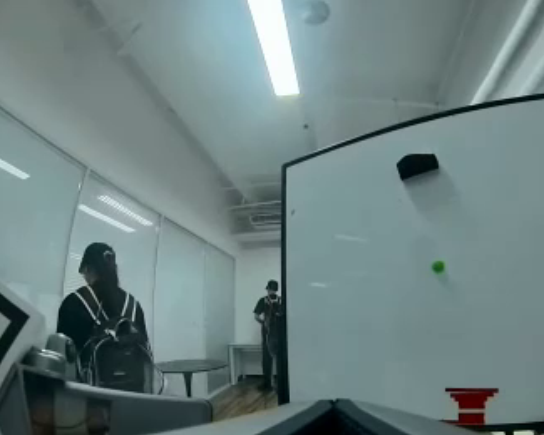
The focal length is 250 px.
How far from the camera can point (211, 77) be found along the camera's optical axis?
2623mm

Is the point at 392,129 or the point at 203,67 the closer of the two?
the point at 392,129

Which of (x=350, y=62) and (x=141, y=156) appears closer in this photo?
(x=350, y=62)

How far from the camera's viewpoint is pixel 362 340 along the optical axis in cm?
61.5

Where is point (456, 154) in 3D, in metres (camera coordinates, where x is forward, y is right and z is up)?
(0.615, 0.512, 0.208)

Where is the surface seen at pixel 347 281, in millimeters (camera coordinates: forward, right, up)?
(706, 220, -188)

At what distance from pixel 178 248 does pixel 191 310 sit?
0.891m

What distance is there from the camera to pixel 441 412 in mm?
407

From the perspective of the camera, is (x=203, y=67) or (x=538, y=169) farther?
(x=203, y=67)

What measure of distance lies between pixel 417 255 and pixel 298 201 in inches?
18.55

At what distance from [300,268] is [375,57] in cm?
223.8

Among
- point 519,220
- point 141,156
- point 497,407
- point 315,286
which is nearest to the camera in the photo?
point 497,407

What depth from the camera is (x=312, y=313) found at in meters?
0.749

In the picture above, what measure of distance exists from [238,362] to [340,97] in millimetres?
4436

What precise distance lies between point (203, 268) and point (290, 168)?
3.298 metres

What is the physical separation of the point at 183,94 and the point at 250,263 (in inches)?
125.49

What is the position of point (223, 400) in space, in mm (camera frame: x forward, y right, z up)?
(3132, -843, -2598)

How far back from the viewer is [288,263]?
0.873m

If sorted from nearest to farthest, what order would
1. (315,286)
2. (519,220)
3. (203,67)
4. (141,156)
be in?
(519,220) < (315,286) < (203,67) < (141,156)

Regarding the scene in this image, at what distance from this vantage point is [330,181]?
872mm

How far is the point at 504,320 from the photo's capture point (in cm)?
39.5

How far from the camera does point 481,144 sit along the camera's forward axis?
57.4 centimetres

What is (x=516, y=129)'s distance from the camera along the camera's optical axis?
516 millimetres
